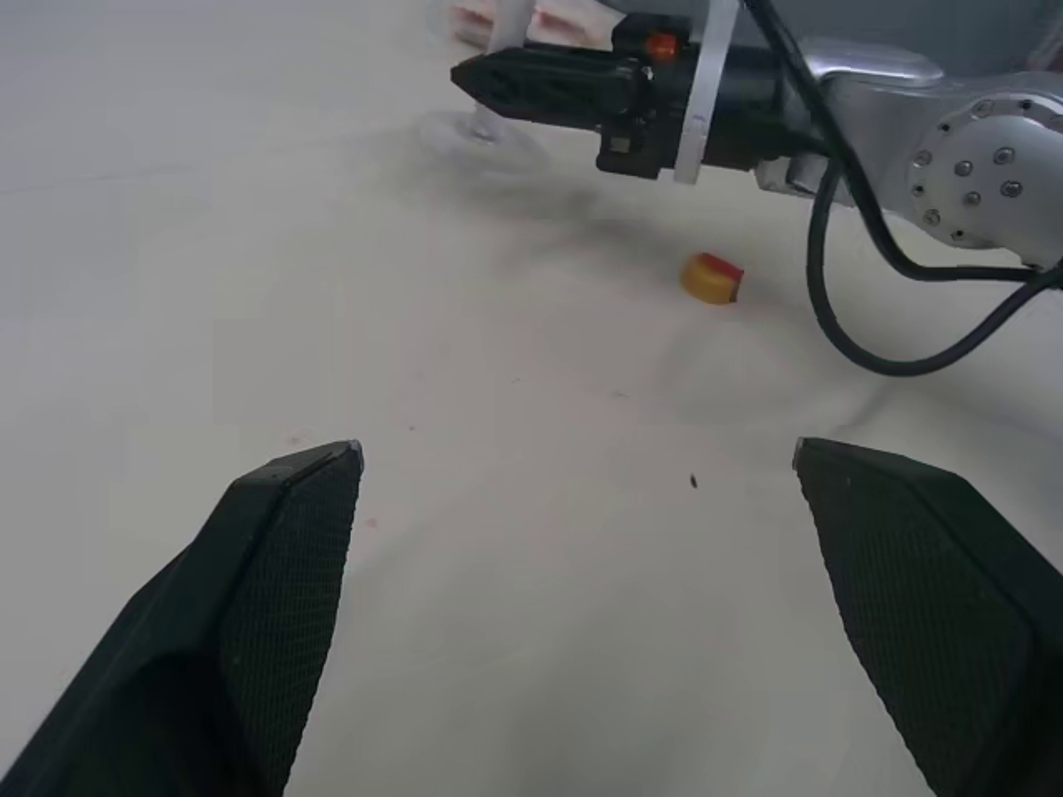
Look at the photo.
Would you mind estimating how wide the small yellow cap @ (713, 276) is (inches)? The width across the small yellow cap @ (713, 276) works out to 1.2 in.
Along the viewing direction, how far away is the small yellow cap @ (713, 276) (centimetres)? Looking through the camera, the small yellow cap @ (713, 276) is about 32.5 cm away.
